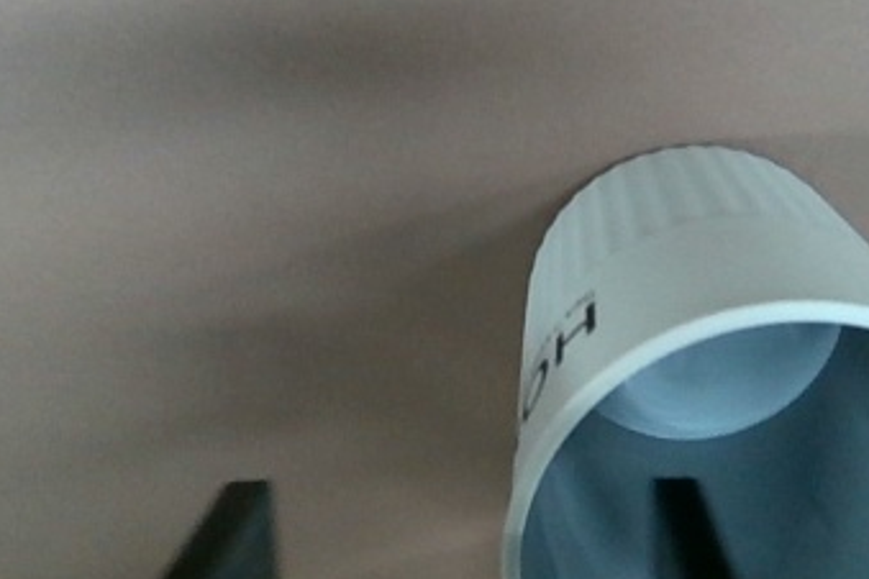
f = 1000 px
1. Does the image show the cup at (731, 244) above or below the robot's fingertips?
above
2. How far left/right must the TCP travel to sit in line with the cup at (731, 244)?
right 1.7 inches
